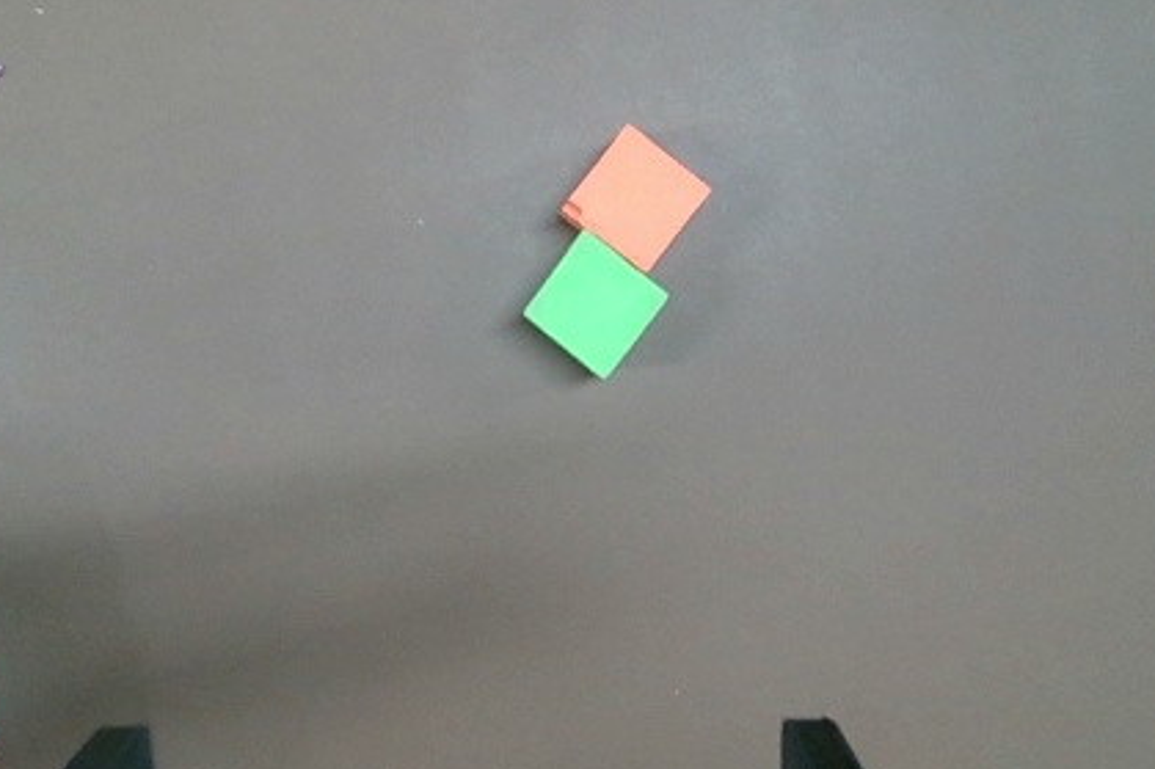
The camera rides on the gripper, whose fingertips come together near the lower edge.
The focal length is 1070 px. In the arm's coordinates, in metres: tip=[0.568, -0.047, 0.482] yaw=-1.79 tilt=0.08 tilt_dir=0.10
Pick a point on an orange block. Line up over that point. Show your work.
Orange block: at (635, 199)
Spot straight below the gripper: (535, 411)
Error right in the image ≈ 0.057 m
Error up in the image ≈ 0.121 m
Image right, in the arm's axes = (cos(yaw), sin(yaw)) = (cos(-1.79), sin(-1.79)) = (-0.217, -0.976)
Image up, in the arm's axes = (-sin(yaw), cos(yaw)) = (0.976, -0.217)
Move = error right × image right + error up × image up = 0.057 × (-0.217, -0.976) + 0.121 × (0.976, -0.217) = (0.106, -0.082) m
Goal = tip + move = (0.568, -0.047) + (0.106, -0.082) = (0.674, -0.129) m
Distance to move = √(0.106² + (-0.082)²) = 0.134 m
Already lined up (within 0.02 m)? 0.134 ≥ 0.02, so no
